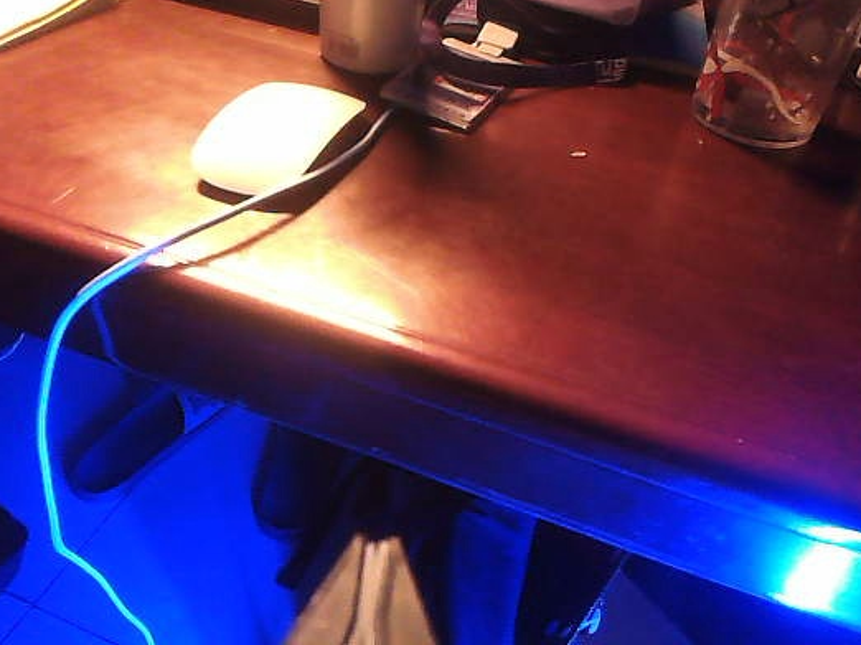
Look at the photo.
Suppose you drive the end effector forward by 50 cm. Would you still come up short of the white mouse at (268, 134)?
No

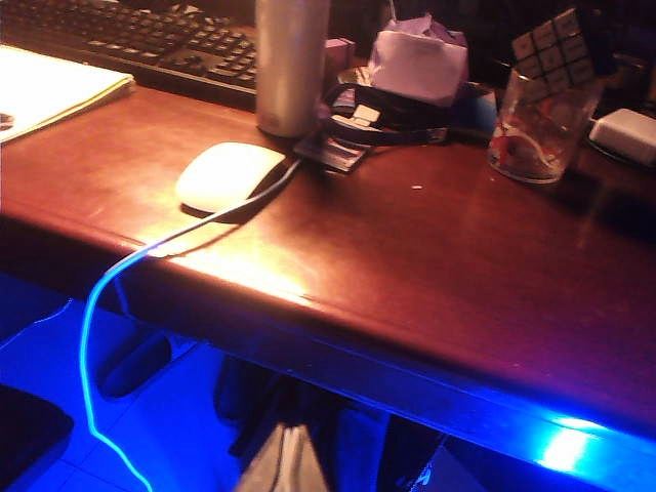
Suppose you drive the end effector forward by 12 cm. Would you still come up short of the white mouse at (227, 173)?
Yes

